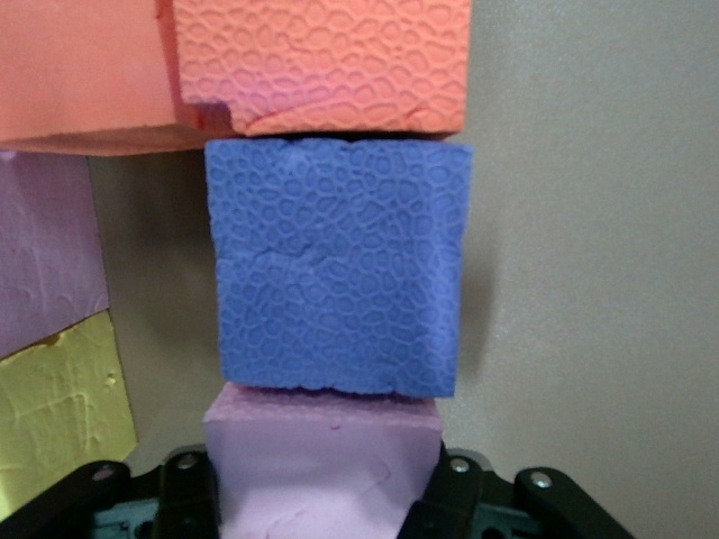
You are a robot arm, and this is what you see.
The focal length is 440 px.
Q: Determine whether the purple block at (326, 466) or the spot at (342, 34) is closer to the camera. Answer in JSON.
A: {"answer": "spot at (342, 34)"}
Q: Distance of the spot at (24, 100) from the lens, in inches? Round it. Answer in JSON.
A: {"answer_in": 4}
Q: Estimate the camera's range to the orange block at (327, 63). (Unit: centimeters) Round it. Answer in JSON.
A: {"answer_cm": 8}
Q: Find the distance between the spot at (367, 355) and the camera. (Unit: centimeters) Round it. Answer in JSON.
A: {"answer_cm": 10}
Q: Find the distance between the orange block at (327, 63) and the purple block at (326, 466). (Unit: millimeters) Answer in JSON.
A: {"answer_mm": 95}
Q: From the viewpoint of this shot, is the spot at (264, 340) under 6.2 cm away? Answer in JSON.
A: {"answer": false}
